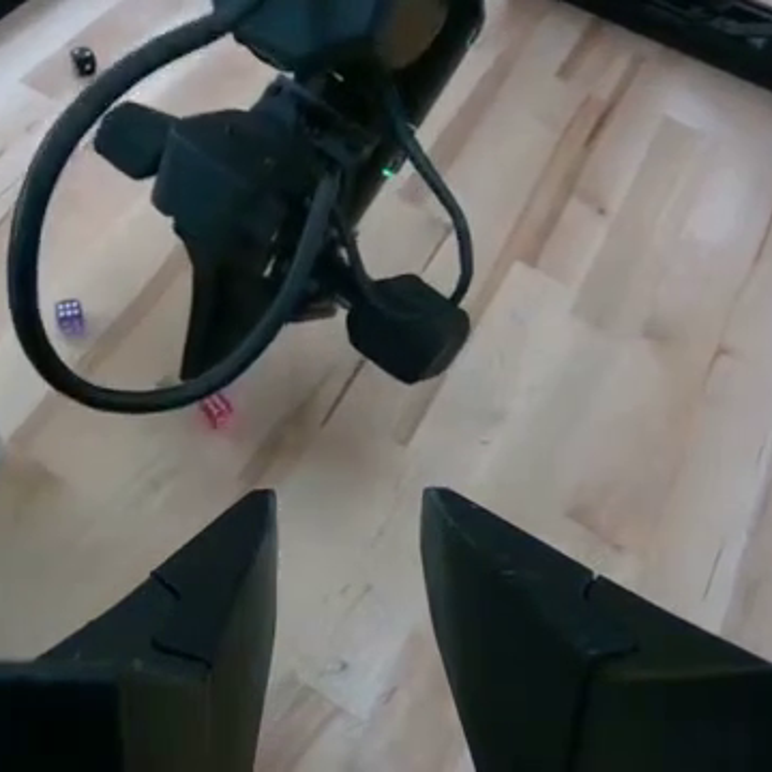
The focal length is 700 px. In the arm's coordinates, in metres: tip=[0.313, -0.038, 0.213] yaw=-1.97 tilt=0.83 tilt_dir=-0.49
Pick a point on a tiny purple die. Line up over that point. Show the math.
Tiny purple die: at (67, 307)
Going straight down, the gripper lands at: (266, 669)
Offset right in the picture ≈ -0.114 m
Offset up in the picture ≈ 0.182 m
Picture right, in the arm's axes = (cos(yaw), sin(yaw)) = (cos(-1.97), sin(-1.97)) = (-0.389, -0.921)
Picture up, in the arm's axes = (-sin(yaw), cos(yaw)) = (0.921, -0.389)
Move = offset right × picture right + offset up × picture up = -0.114 × (-0.389, -0.921) + 0.182 × (0.921, -0.389) = (0.212, 0.034) m
New position = tip + move = (0.313, -0.038) + (0.212, 0.034) = (0.525, -0.004) m
Length of the move = √(0.212² + 0.034²) = 0.215 m
Already lined up (within 0.02 m)? 0.215 ≥ 0.02, so no
